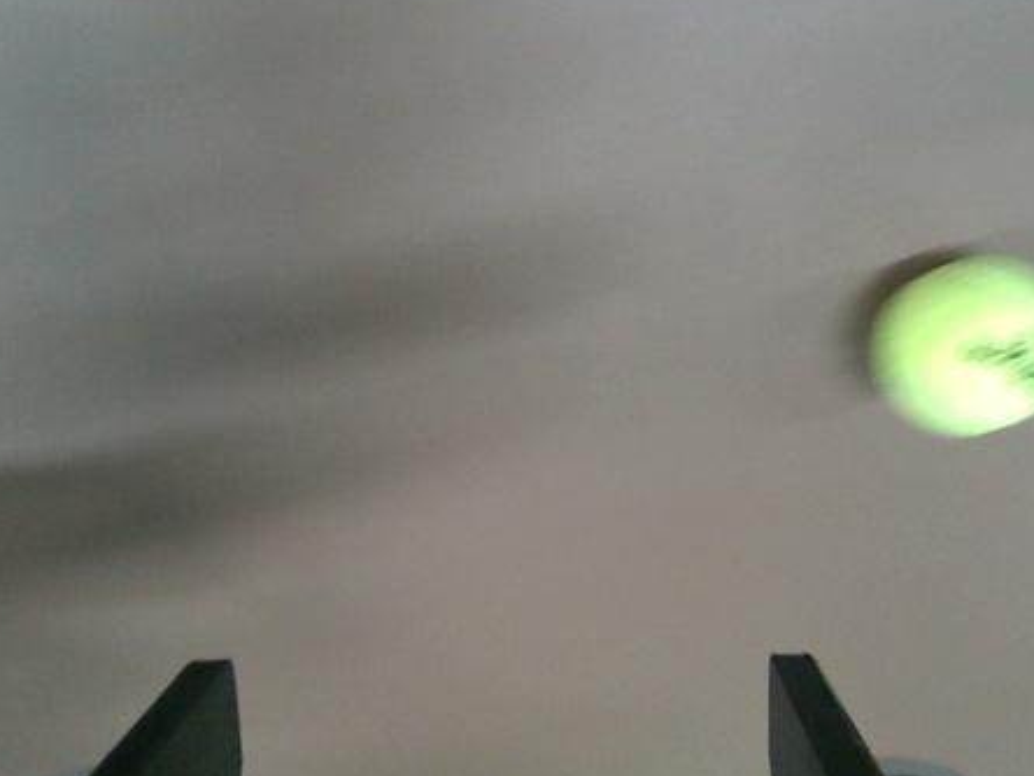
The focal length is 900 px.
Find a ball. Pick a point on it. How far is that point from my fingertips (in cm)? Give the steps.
Where the fingertips would meet: at (505, 672), depth ≈ 16.4 cm
Ball: at (979, 346), depth ≈ 32.4 cm
Forward = object depth − fingertip depth = 32.4 − 16.4 = 16.0 cm
Right of the fingertips ≈ 16.0 cm
Down from the fingertips ≈ -5.9 cm
Distance = √(forward² + right² + down²) = √(16.0² + 16.0² + (-5.9)²) = 23.4 cm
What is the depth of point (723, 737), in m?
0.490
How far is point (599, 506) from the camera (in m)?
0.410
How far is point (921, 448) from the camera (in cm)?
41.0
